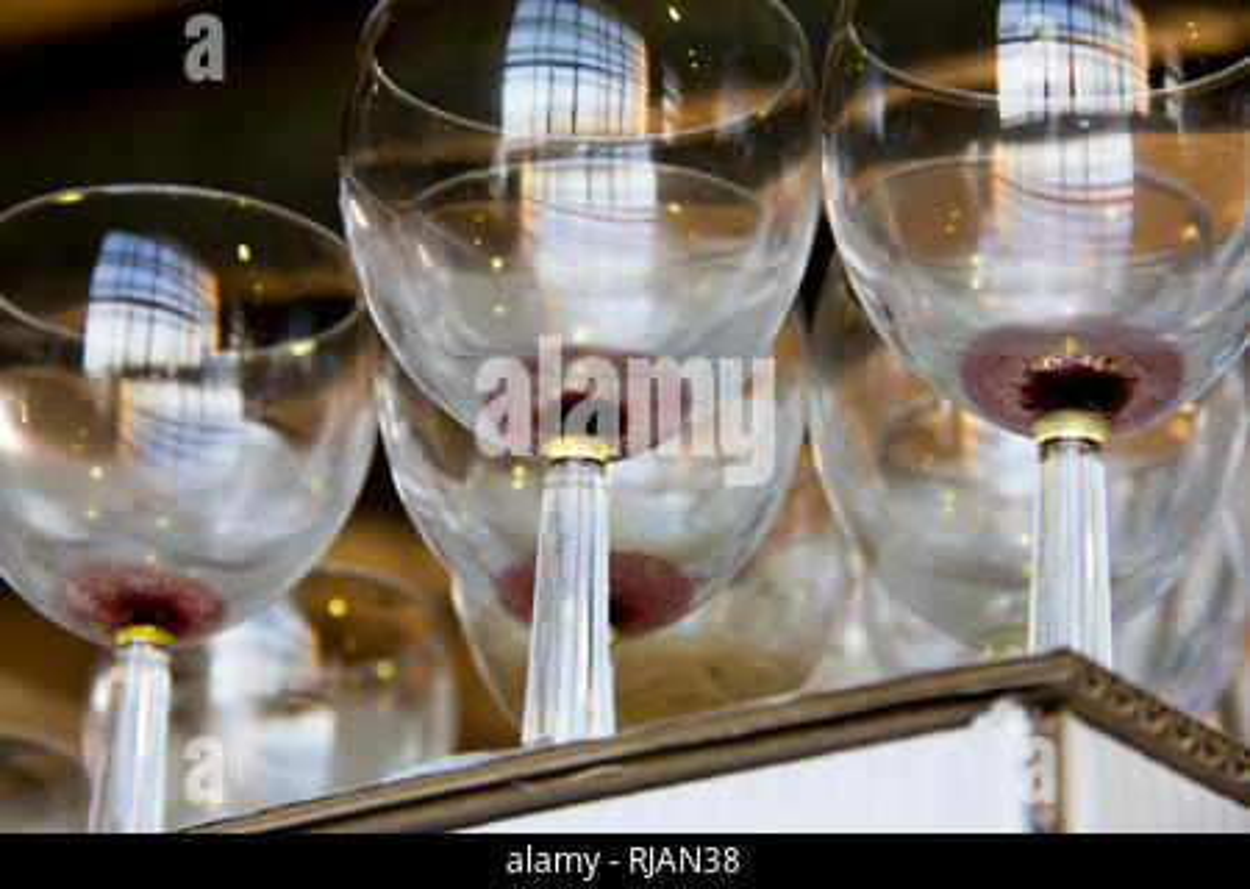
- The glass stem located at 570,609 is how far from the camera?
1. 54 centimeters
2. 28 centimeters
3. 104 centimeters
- 1
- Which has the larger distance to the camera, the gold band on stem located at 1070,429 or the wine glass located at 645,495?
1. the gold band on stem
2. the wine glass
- 2
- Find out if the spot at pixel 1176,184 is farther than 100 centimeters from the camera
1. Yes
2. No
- 2
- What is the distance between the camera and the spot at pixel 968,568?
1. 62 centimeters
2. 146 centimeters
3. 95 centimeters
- 1
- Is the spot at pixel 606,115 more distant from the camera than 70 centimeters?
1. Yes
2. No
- 2
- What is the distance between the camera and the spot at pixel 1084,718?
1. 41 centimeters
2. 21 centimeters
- 1
